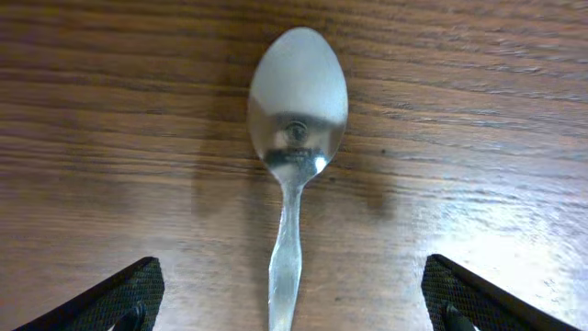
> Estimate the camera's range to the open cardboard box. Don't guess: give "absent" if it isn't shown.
absent
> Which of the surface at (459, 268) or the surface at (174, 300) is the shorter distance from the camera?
The surface at (459, 268)
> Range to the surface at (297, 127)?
0.085 metres
